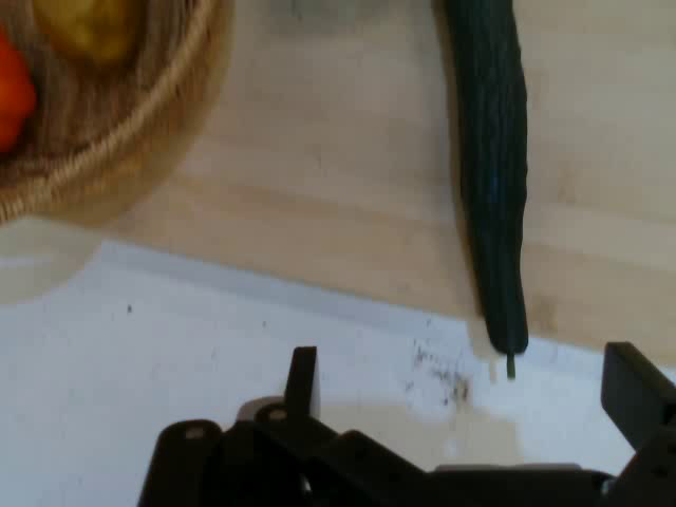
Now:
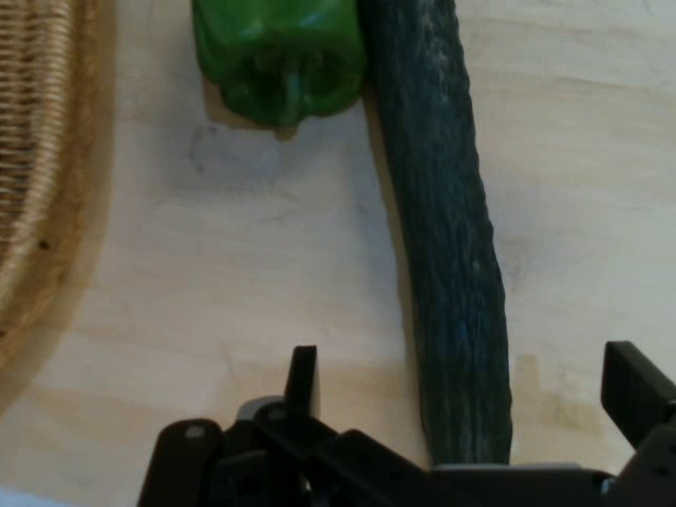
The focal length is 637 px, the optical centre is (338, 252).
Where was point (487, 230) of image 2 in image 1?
[517, 45]
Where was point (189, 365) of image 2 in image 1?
[291, 158]
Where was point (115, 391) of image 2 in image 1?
[237, 175]
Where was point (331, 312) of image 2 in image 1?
[396, 120]
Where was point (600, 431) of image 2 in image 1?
[595, 200]
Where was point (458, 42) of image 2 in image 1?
out of view
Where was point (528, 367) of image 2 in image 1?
[543, 156]
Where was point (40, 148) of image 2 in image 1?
out of view
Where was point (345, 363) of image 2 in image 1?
[407, 156]
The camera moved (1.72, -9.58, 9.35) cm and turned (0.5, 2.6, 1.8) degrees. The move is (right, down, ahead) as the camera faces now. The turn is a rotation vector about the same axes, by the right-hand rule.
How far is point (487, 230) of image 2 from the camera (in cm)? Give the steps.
In image 1: (517, 45)
Lens distortion: small
Without the rotation = (517, 45) rotated by (-0.5, -2.6, -1.8) degrees = (479, 48)
Disparity in y = 48 - 230 = -182 px
Pixels from centre = 48 - 252 = -204 px
Depth = (focal length × move down - pixels from centre × move ahead) / disparity = (637 × (-9.58) - (-204) × 9.35) / (-182) = (-6102.46 - (-1907.4)) / (-182) = -4195.06 / (-182) = 23.0 cm
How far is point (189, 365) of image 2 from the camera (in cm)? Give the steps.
In image 1: (291, 158)
Lens distortion: small
Without the rotation = (291, 158) rotated by (-0.5, -2.6, -1.8) degrees = (259, 165)
Disparity in y = 165 - 365 = -200 px
Pixels from centre = 165 - 252 = -87 px
Depth = (focal length × move down - pixels from centre × move ahead) / disparity = (637 × (-9.58) - (-87) × 9.35) / (-200) = (-6102.46 - (-813.45)) / (-200) = -5289.01 / (-200) = 26.4 cm
